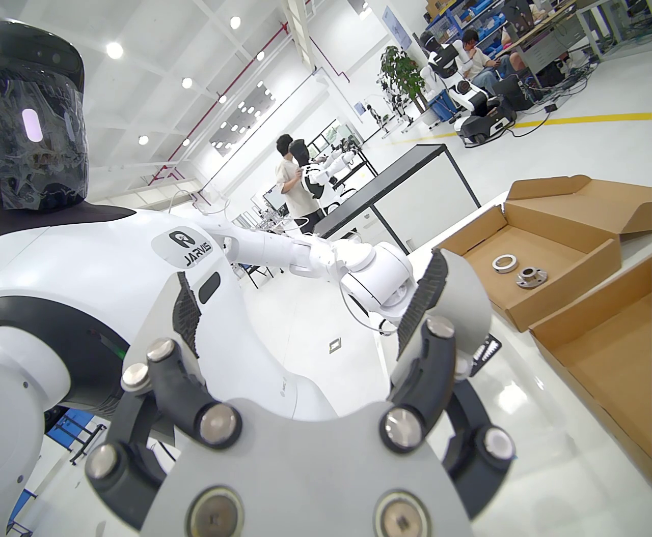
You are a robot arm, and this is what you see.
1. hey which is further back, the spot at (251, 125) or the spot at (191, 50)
The spot at (251, 125).
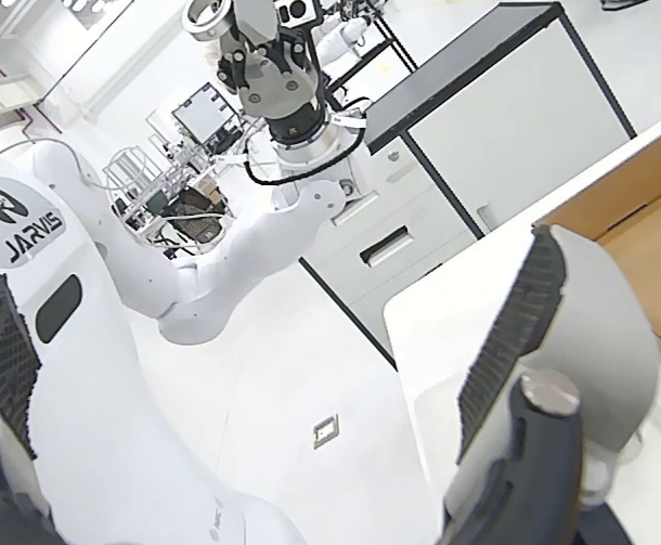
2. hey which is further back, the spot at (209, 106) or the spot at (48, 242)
The spot at (209, 106).
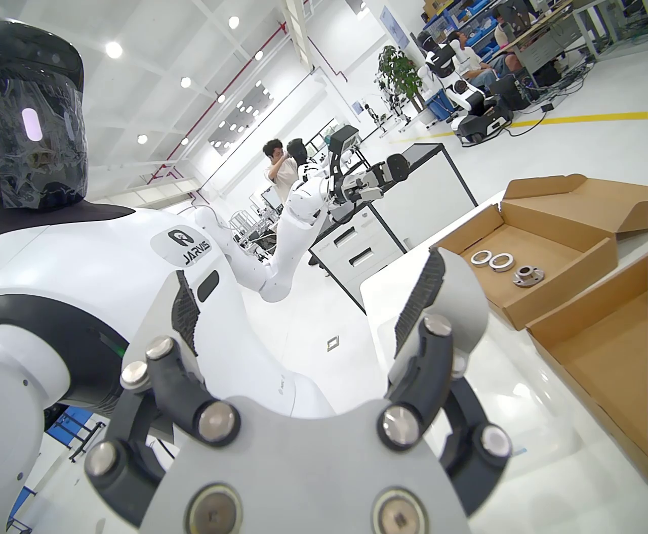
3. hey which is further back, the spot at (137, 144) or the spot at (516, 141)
The spot at (137, 144).
